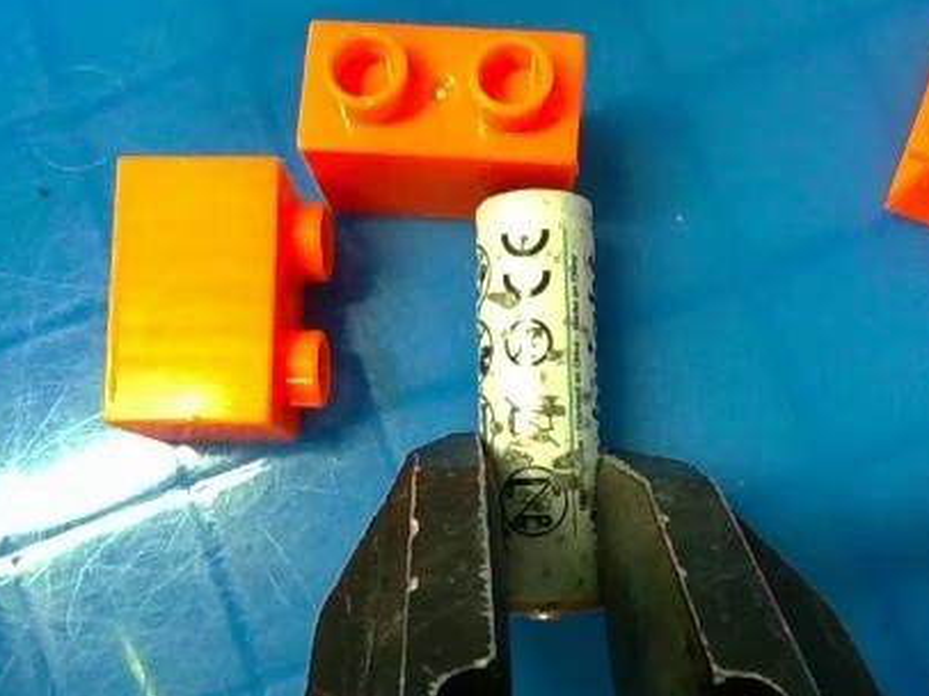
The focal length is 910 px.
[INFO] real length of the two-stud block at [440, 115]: 3.0 centimetres
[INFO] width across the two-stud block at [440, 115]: 2.2 centimetres
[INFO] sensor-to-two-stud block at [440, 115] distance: 9.7 centimetres
